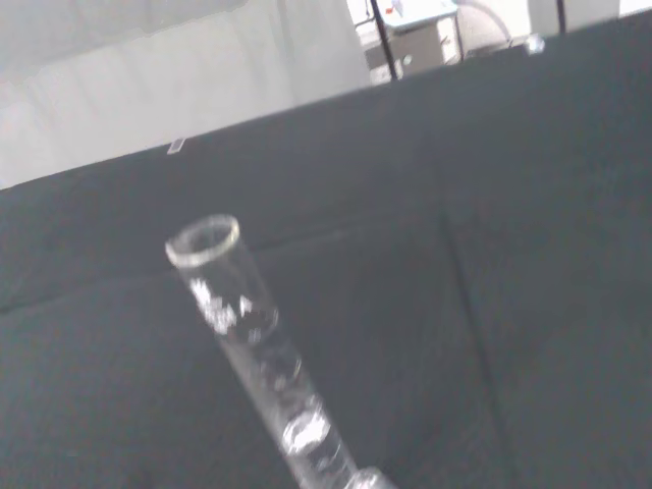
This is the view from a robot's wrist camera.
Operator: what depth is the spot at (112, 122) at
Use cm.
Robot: about 163.4 cm
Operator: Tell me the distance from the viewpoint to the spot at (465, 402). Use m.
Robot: about 0.377 m
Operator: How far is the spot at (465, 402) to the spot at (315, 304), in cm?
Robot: about 16.1 cm
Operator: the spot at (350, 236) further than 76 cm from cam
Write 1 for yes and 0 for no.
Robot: 0
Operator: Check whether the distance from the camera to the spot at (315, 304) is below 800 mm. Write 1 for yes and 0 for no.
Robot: 1
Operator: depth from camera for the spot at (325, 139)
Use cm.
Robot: about 75.1 cm
